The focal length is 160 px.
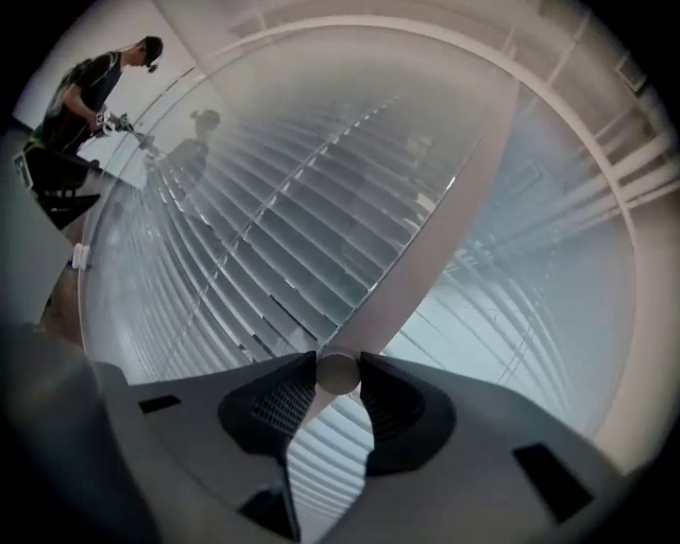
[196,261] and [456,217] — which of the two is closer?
[456,217]

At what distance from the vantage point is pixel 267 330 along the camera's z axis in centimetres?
15.6

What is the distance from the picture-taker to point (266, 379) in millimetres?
63

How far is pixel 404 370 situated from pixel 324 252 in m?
0.126

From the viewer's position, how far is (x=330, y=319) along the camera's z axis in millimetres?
151

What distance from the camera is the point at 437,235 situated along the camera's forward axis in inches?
4.37

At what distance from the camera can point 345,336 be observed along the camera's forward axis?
0.109 meters

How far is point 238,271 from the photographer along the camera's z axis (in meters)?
0.170

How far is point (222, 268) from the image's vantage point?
0.173 metres

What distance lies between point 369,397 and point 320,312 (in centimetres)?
8.7

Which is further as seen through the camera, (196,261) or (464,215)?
(196,261)

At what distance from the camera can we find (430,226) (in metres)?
0.112

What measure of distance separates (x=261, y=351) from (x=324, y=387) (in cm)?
9.2

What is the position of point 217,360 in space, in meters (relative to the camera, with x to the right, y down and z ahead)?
(-0.152, 0.109, 0.154)

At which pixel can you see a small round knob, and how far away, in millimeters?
(337, 374), 97 millimeters

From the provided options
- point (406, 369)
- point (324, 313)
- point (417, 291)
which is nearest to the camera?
point (406, 369)

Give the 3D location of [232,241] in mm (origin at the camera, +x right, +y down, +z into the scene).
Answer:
(-136, -38, 178)

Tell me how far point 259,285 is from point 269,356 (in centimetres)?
7.8
